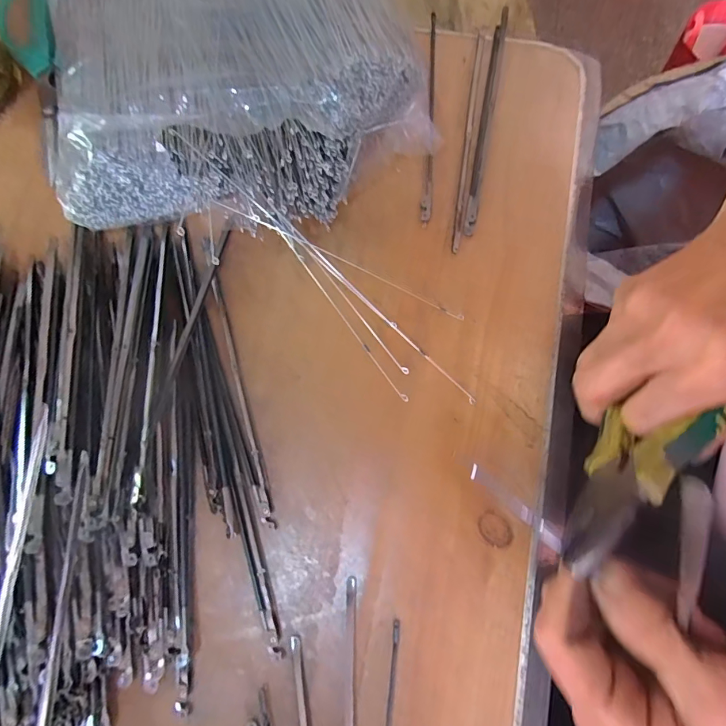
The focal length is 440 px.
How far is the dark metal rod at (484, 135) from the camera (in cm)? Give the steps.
Edge pixels: (503, 8), (467, 236)
Real size ≈ 16.0 cm
Size in the image = √((503 - 467)² + (236 - 8)²) = 231 px
Depth = focal length · real size / size in the image = 440 · 16.0 / 231 = 30.5 cm
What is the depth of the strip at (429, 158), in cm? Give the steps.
Edge pixels: (436, 15), (425, 224)
Real size ≈ 14.3 cm
Size in the image = √((436 - 425)² + (224 - 15)²) = 209 px
Depth = focal length · real size / size in the image = 440 · 14.3 / 209 = 30.1 cm
